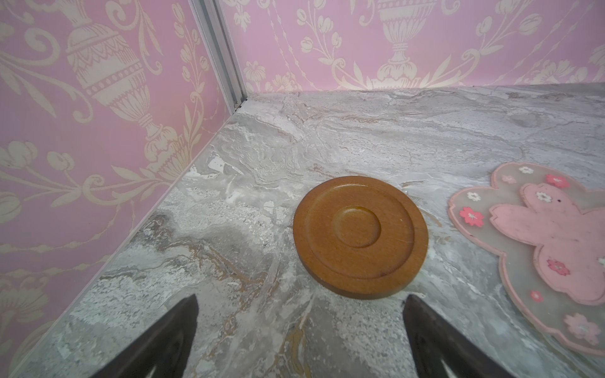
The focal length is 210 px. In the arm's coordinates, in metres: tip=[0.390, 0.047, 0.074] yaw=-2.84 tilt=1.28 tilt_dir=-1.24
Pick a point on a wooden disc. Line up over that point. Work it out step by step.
Wooden disc: at (360, 235)
Where the gripper would land: (309, 345)
Error right in the image ≈ 0.046 m
Error up in the image ≈ 0.071 m
Image right, in the arm's axes = (cos(yaw), sin(yaw)) = (cos(-2.84), sin(-2.84)) = (-0.955, -0.297)
Image up, in the arm's axes = (-sin(yaw), cos(yaw)) = (0.297, -0.955)
Move = error right × image right + error up × image up = 0.046 × (-0.955, -0.297) + 0.071 × (0.297, -0.955) = (-0.023, -0.081) m
Target = tip + move = (0.390, 0.047) + (-0.023, -0.081) = (0.367, -0.034) m
Distance to move = √((-0.023)² + (-0.081)²) = 0.084 m
Lined up before the move (within 0.02 m)? 0.084 ≥ 0.02, so no
